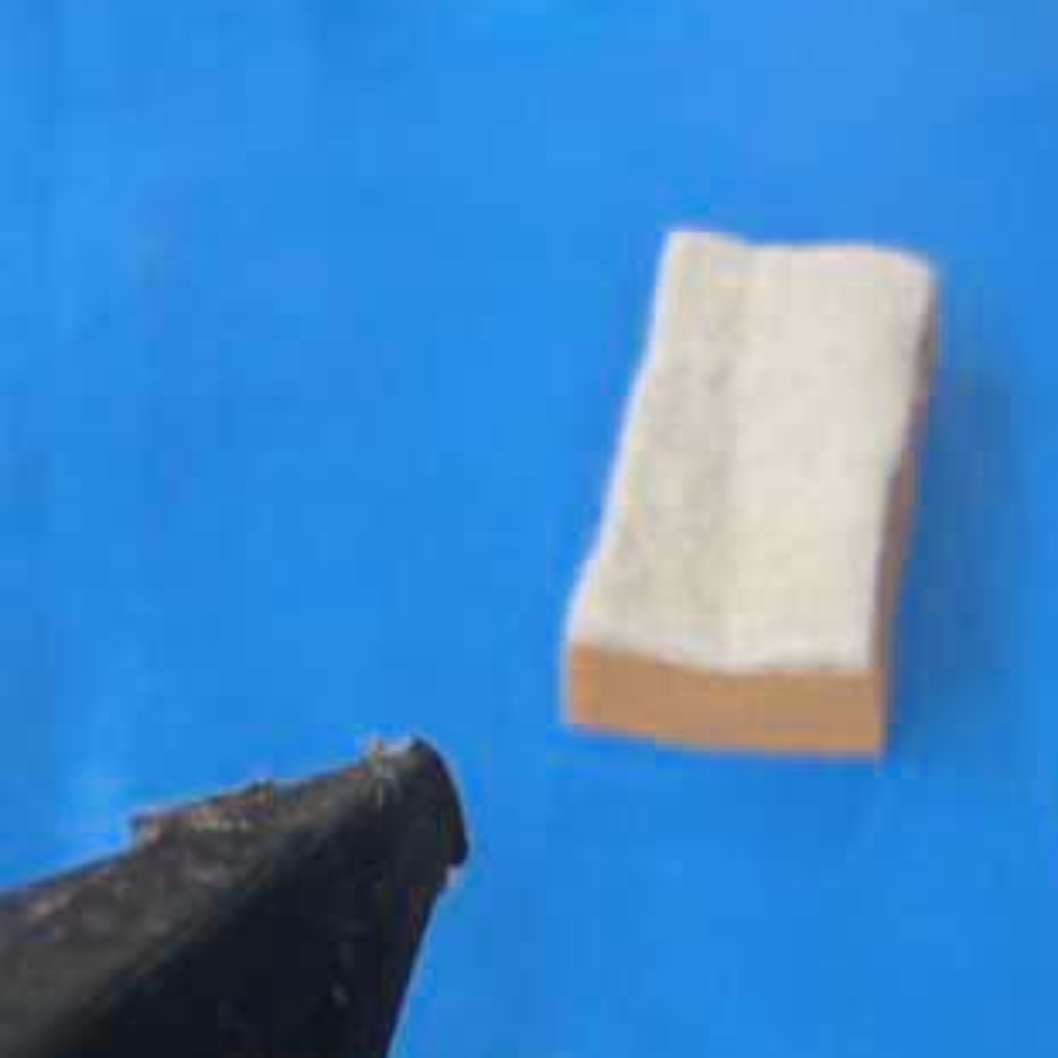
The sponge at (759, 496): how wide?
5.5 cm wide.
